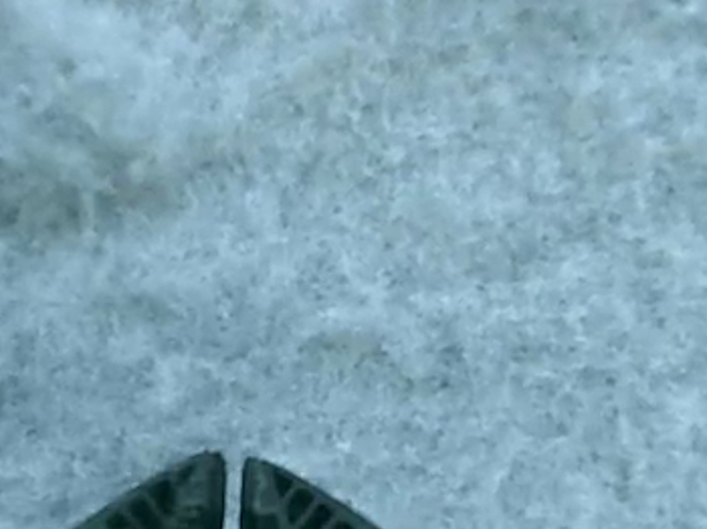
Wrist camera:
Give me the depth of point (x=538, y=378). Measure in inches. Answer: Point (x=538, y=378) sits about 5.4 in away.
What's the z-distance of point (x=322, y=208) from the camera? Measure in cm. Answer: About 14.1 cm from the camera.
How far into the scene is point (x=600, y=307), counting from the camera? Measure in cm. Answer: Its depth is about 13.9 cm.
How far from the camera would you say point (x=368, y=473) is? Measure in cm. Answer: The depth is 13.3 cm.
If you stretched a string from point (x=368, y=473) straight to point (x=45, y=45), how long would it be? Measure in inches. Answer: approx 3.3 in
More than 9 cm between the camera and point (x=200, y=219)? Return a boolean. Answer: True
